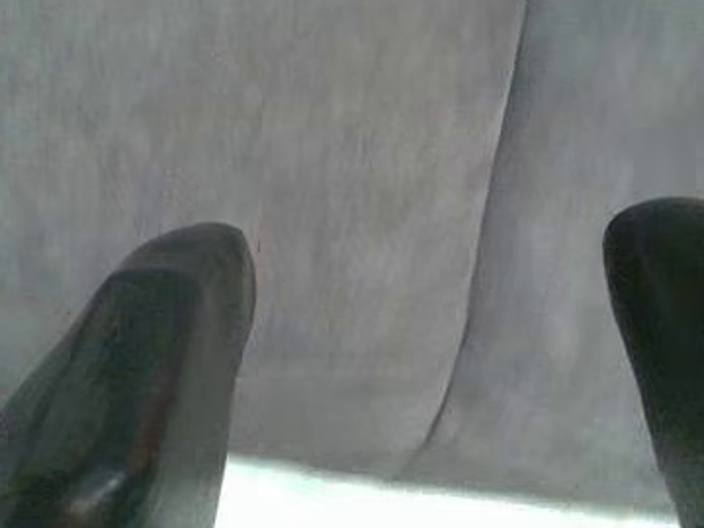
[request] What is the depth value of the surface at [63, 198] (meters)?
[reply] Roughly 0.242 meters.
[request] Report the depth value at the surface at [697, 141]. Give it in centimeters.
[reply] Around 29.4 centimeters.
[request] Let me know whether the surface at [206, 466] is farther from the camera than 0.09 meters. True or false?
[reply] false
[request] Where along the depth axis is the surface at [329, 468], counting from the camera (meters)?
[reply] Approximately 0.348 meters.
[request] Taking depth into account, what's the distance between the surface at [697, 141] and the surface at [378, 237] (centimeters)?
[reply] It's about 12.4 centimeters.
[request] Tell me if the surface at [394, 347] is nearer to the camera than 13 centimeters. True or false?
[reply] false
